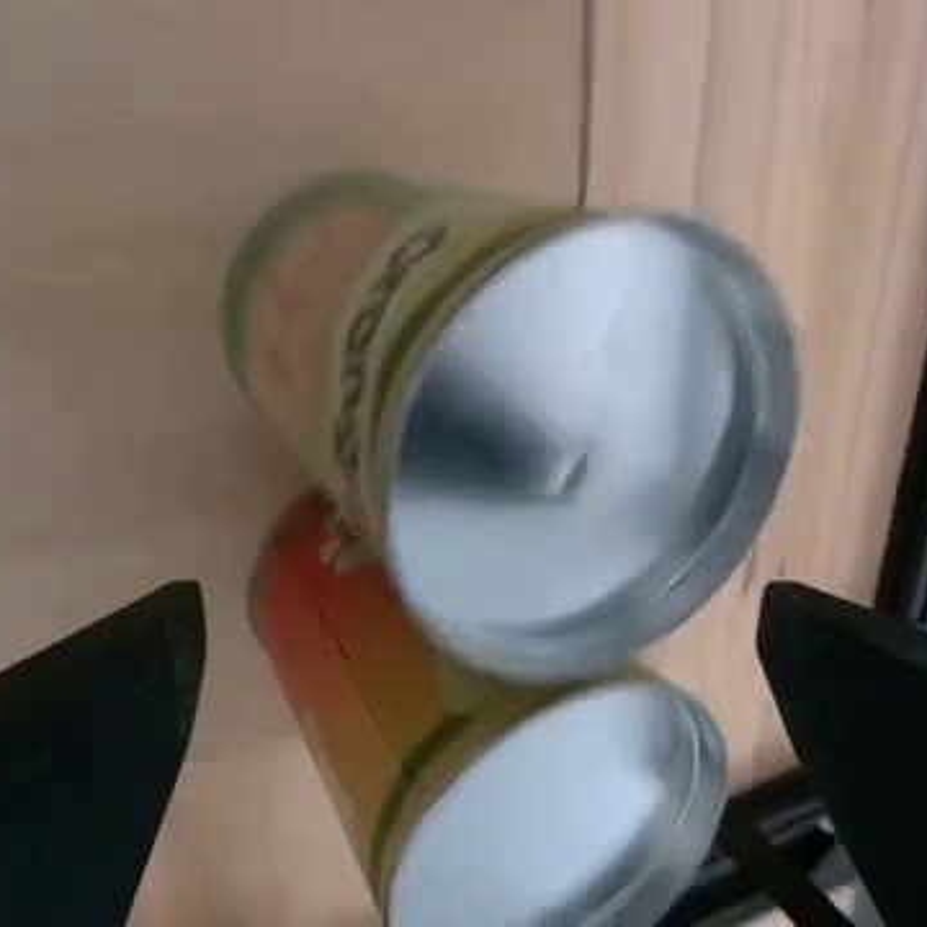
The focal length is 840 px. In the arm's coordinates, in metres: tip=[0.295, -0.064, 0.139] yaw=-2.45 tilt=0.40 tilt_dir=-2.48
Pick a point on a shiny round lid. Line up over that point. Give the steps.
Shiny round lid: at (596, 436)
Going straight down, the gripper lands at: (473, 587)
Error right in the picture ≈ 0.019 m
Error up in the picture ≈ 0.020 m
Picture right, in the arm's axes = (cos(yaw), sin(yaw)) = (cos(-2.45), sin(-2.45)) = (-0.770, -0.638)
Picture up, in the arm's axes = (-sin(yaw), cos(yaw)) = (0.638, -0.770)
Move = error right × picture right + error up × picture up = 0.019 × (-0.770, -0.638) + 0.020 × (0.638, -0.770) = (-0.002, -0.028) m
New position = tip + move = (0.295, -0.064) + (-0.002, -0.028) = (0.293, -0.092) m
Distance to move = √((-0.002)² + (-0.028)²) = 0.028 m
Lined up already (within 0.02 m)? 0.028 ≥ 0.02, so no
